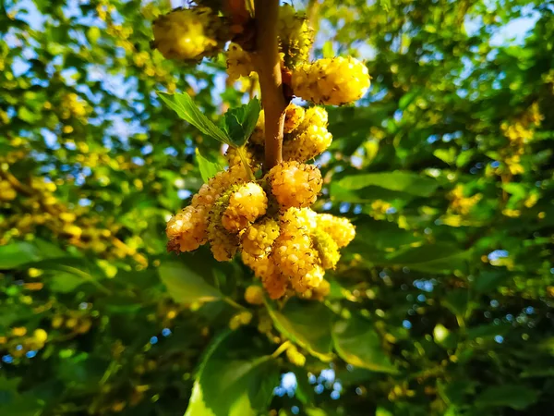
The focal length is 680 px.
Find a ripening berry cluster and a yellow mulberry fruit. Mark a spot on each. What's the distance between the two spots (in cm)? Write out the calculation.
Ripening berry cluster: pixel (266, 227), depth ≈ 17.8 cm
Yellow mulberry fruit: pixel (198, 212), depth ≈ 18.6 cm
Gap across the image ≈ 1.9 cm
Depth gap = 18.6 - 17.8 = 0.8 cm
Straight-line distance = √(gap across the image² + depth gap²) = √(1.9² + 0.8²) = 2.1 cm
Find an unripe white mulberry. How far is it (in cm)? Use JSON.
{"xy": [331, 80], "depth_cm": 16.8}
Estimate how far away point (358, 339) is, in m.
0.259
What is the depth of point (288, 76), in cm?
17.2
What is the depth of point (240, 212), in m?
0.171
